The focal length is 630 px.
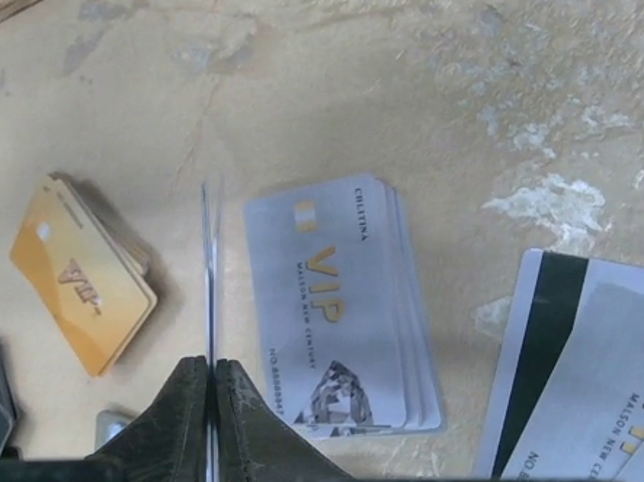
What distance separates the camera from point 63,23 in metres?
0.314

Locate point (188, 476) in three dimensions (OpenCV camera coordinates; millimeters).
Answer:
(-16, 28, 73)

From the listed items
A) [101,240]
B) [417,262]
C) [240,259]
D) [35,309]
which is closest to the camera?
[417,262]

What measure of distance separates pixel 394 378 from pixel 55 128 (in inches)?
8.61

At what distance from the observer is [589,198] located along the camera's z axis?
0.666 ft

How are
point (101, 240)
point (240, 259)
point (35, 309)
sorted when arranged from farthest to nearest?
point (35, 309)
point (101, 240)
point (240, 259)

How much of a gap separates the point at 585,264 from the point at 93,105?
0.228 meters

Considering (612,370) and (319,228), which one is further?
(319,228)

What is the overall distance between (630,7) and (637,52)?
0.014m

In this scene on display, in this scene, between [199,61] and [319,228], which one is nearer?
[319,228]

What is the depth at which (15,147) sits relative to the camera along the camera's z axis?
332 millimetres

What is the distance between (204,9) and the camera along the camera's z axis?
0.272 meters

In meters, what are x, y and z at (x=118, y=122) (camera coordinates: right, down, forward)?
(-0.098, -0.057, 0.294)

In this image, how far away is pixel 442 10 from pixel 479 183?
60 mm

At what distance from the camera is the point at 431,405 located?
8.65 inches

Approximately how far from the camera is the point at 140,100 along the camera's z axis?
288mm

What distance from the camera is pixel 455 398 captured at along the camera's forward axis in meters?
0.219

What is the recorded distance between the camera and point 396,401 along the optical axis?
0.702 ft

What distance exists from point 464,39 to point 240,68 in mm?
91

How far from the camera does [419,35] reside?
22.8 cm

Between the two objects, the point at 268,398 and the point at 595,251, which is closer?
the point at 595,251

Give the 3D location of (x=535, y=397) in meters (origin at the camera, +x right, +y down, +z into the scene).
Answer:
(0.066, 0.049, 0.208)

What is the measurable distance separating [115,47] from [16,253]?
118 mm
